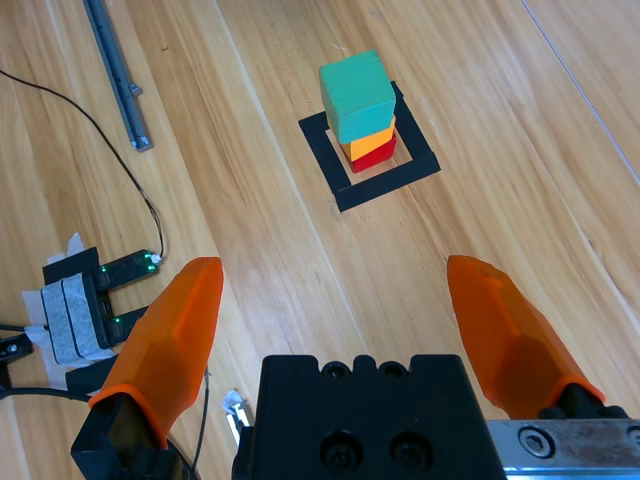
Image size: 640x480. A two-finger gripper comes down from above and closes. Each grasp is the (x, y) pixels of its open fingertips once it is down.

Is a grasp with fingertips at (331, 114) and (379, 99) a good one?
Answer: No

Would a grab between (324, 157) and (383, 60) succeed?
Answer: Yes

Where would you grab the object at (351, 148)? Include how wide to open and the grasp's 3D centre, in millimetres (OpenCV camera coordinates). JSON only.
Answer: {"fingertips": [[312, 119], [399, 94]], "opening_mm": 66, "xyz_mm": [26, -103, 285]}

